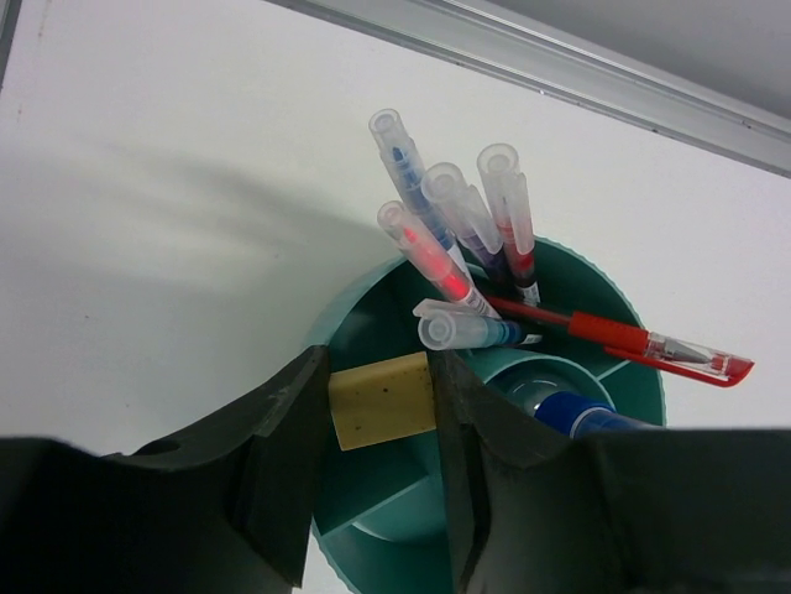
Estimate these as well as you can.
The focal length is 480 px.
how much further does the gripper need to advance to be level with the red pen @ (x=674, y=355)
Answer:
1.9 cm
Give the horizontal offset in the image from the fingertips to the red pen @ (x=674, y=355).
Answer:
Right 11.1 cm
